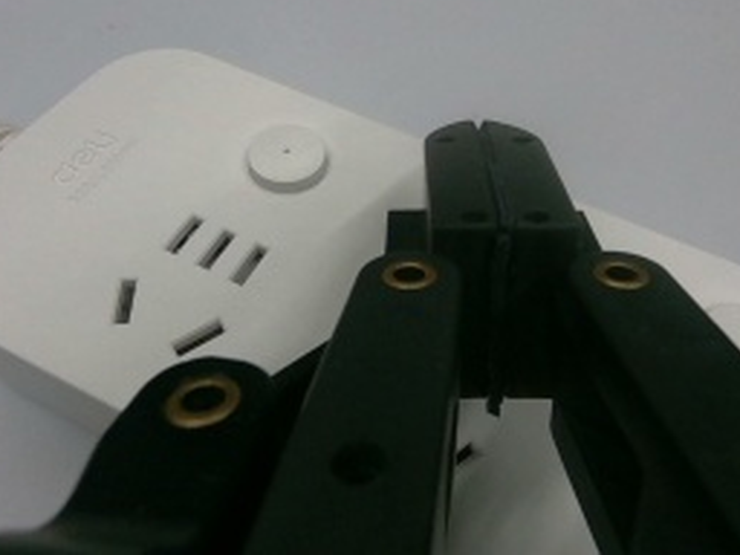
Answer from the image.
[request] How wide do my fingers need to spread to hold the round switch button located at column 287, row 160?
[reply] around 1.4 centimeters
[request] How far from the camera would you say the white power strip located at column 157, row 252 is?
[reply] around 10.2 centimeters
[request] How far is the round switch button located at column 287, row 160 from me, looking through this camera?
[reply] around 11.4 centimeters
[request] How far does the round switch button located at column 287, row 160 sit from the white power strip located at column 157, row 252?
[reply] around 2.7 centimeters
